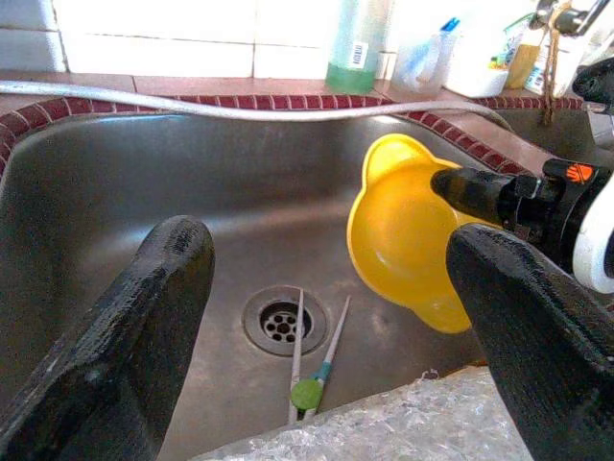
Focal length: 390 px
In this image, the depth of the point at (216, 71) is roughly 45 centimeters.
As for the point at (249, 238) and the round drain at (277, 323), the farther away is the point at (249, 238).
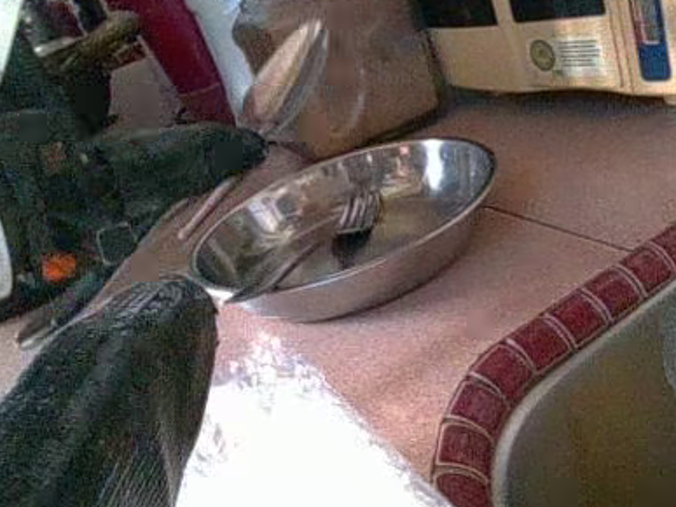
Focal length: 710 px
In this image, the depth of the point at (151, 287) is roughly 10 centimeters.
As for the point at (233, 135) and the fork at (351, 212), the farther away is the fork at (351, 212).
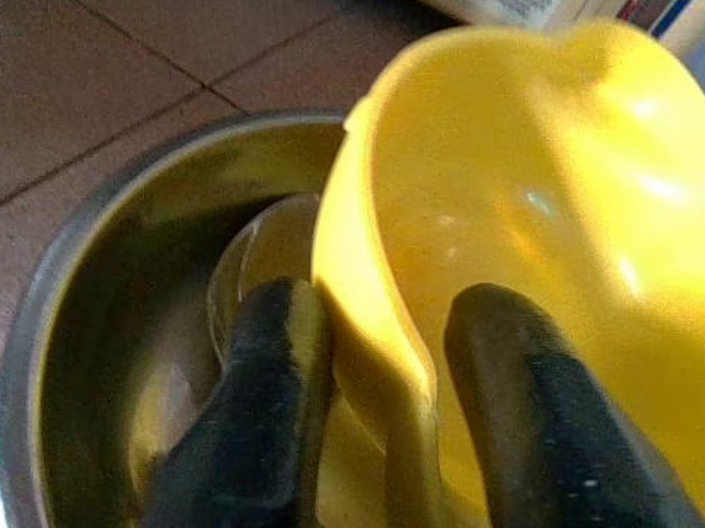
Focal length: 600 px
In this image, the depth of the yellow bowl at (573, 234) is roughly 18 centimeters.
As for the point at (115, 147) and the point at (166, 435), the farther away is the point at (115, 147).
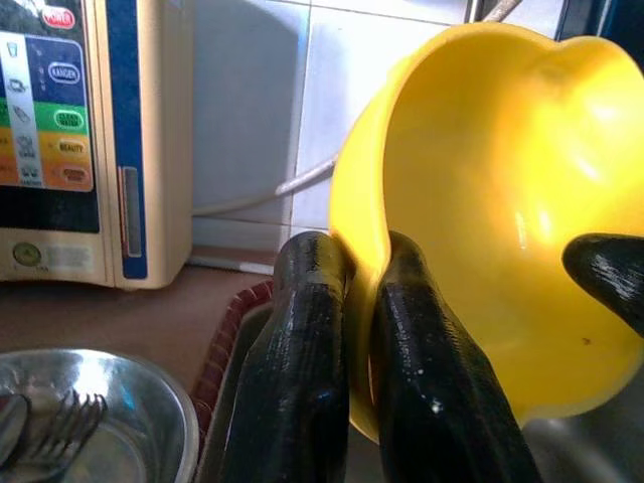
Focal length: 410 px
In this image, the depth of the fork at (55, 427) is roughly 20 centimeters.
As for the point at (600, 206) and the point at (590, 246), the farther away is the point at (600, 206).
